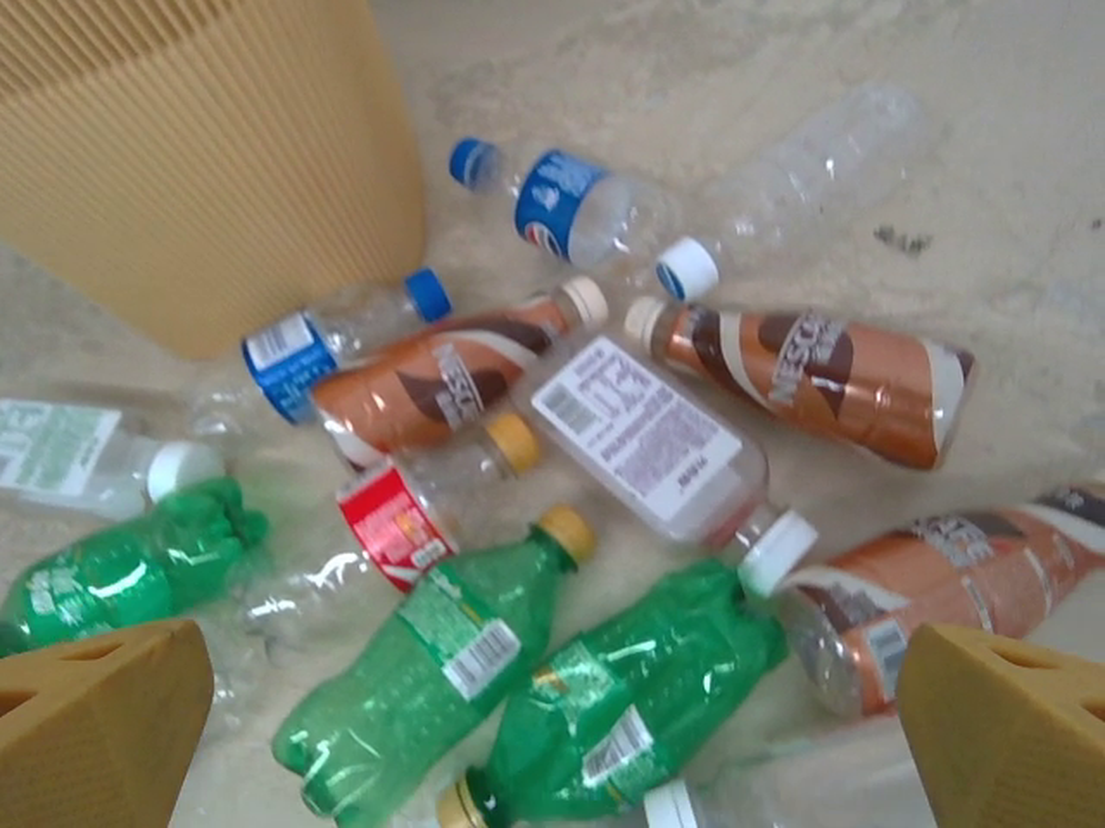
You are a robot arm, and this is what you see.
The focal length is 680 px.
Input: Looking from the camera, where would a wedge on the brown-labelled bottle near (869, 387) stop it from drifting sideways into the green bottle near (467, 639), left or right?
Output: left
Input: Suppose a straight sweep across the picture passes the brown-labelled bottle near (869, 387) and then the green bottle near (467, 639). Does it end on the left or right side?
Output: left
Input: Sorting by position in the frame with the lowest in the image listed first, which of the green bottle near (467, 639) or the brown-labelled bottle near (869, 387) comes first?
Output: the green bottle
